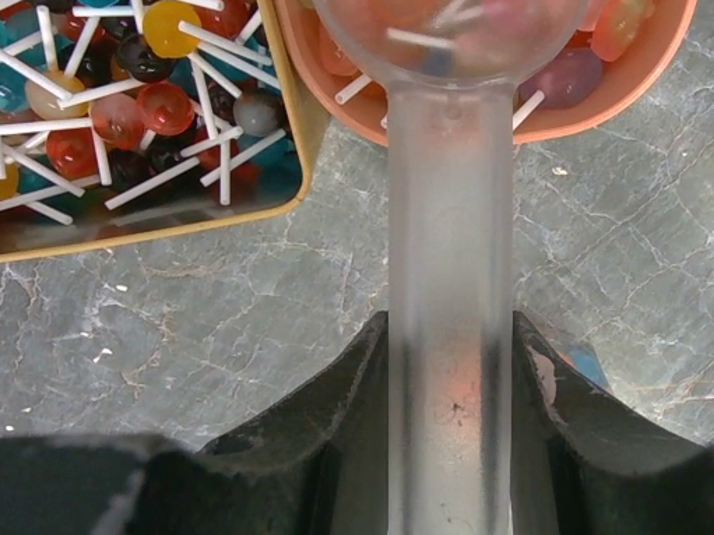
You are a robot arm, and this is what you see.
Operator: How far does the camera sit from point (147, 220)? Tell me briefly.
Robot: The camera sees point (147, 220) at a depth of 18 cm.
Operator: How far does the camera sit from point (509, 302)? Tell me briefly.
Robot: The camera sees point (509, 302) at a depth of 12 cm.
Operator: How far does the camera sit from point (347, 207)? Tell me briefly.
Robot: The camera sees point (347, 207) at a depth of 22 cm.
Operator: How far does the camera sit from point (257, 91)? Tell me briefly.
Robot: The camera sees point (257, 91) at a depth of 18 cm.
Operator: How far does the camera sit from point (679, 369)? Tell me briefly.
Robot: The camera sees point (679, 369) at a depth of 25 cm.
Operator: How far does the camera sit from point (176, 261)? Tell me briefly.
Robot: The camera sees point (176, 261) at a depth of 23 cm.
